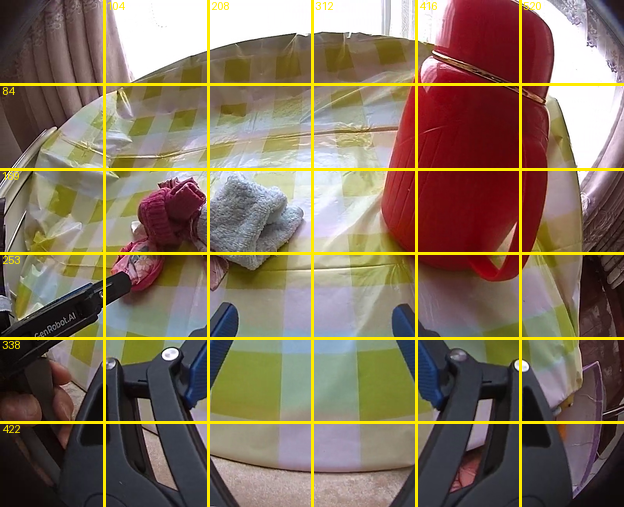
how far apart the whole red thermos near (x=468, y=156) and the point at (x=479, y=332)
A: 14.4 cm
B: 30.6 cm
A

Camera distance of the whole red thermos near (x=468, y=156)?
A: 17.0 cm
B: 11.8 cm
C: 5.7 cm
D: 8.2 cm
B

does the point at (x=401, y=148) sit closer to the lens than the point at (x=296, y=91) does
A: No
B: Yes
B

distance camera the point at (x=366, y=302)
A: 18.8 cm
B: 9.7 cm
A

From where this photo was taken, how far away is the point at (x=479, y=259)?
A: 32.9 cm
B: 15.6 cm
B

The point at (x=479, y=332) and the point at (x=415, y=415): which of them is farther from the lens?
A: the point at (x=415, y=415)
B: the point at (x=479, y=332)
B

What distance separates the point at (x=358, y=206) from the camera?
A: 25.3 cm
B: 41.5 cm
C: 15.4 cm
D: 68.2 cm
A

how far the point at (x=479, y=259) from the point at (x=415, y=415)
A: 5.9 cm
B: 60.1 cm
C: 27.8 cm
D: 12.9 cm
D

